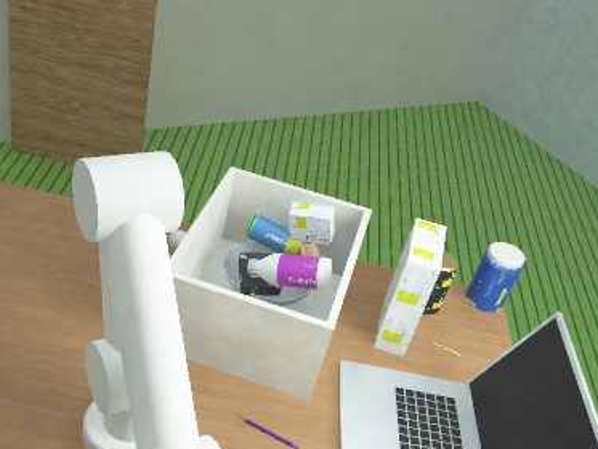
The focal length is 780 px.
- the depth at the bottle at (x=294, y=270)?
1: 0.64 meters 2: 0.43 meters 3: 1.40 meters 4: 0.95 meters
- 3
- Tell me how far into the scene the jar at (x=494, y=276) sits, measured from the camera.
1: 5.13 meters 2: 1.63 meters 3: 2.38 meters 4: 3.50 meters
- 2
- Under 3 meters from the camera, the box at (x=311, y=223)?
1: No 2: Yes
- 2
